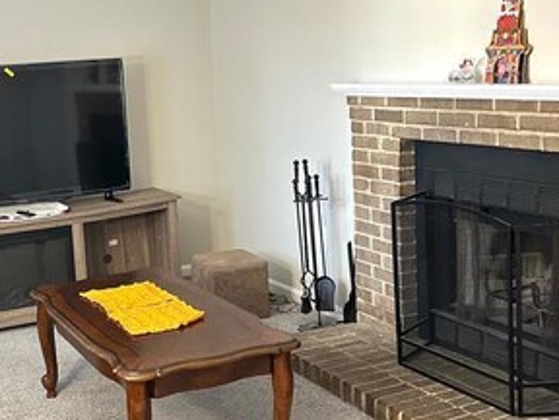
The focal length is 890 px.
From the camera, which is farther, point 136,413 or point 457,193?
point 457,193

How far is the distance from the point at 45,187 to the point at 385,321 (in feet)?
6.55

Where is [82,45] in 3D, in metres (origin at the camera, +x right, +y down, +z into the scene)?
(-1.16, -0.97, 5.14)

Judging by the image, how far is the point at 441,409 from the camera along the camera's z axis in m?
3.35

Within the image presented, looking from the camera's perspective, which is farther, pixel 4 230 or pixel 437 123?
pixel 4 230

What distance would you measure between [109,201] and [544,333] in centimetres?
247

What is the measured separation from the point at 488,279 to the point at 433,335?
47cm

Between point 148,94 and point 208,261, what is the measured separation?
1.26 m

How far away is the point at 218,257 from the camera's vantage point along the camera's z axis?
15.7 feet

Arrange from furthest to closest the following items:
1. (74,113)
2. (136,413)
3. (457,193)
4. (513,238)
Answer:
1. (74,113)
2. (457,193)
3. (513,238)
4. (136,413)

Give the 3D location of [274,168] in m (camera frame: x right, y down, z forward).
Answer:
(-0.03, -0.24, 5.07)

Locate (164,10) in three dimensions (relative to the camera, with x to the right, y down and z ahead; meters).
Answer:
(-0.70, -1.21, 5.37)

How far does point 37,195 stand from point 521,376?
274cm

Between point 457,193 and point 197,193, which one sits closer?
point 457,193

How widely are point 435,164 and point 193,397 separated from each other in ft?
4.65

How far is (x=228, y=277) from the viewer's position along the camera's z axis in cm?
460

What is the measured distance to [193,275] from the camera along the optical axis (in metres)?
4.88

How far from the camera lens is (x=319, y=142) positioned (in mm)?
4649

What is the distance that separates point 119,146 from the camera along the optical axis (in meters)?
5.04

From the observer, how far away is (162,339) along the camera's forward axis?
2948 millimetres

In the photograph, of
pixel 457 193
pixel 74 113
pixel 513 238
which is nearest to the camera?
pixel 513 238

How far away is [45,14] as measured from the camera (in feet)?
16.4

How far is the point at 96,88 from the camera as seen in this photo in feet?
16.1
